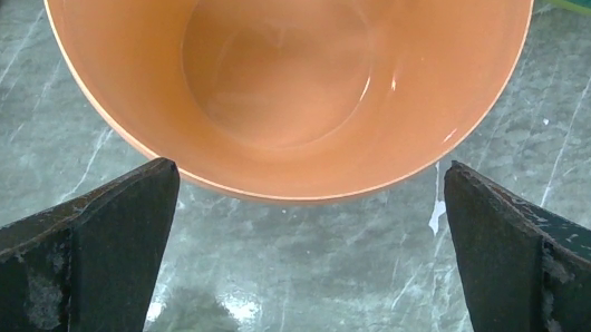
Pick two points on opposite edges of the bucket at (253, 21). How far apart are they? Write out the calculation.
Real size ≈ 22.3 cm
Opposite edges: (51, 21), (527, 21)
Size in the image = 527 − 51 = 476 px
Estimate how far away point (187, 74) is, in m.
0.446
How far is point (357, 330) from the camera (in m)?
0.456
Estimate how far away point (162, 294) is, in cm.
43.2
